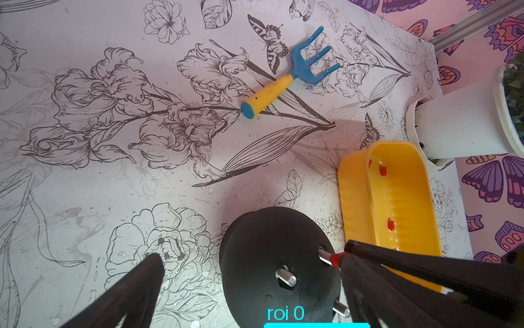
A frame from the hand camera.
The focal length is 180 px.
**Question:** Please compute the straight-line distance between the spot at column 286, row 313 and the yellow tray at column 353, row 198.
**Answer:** The spot at column 286, row 313 and the yellow tray at column 353, row 198 are 210 millimetres apart.

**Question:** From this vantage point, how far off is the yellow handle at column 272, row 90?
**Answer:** The camera is separated from the yellow handle at column 272, row 90 by 270 millimetres.

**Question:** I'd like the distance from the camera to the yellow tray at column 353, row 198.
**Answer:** From the viewpoint of this photo, the yellow tray at column 353, row 198 is 290 millimetres away.

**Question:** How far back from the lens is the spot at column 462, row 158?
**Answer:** Relative to the camera, the spot at column 462, row 158 sits at a depth of 554 millimetres.

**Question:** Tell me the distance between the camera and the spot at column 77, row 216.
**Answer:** The spot at column 77, row 216 appears at a camera distance of 180 millimetres.

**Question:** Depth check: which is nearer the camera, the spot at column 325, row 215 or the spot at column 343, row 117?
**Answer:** Between the spot at column 325, row 215 and the spot at column 343, row 117, the one closer to the camera is the spot at column 325, row 215.

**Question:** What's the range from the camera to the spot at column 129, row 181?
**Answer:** Measured from the camera, the spot at column 129, row 181 is 202 millimetres away.

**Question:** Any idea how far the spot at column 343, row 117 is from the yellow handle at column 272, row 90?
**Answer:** The yellow handle at column 272, row 90 lies at a distance from the spot at column 343, row 117 of about 172 millimetres.

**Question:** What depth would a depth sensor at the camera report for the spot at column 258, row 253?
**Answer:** From the lens, the spot at column 258, row 253 is about 151 millimetres away.

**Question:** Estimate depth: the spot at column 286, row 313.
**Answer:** Along the camera's viewing axis, the spot at column 286, row 313 is 136 millimetres out.

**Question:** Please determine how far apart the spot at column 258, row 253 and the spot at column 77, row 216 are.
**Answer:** In the real scene, the spot at column 258, row 253 and the spot at column 77, row 216 are separated by 180 millimetres, point to point.

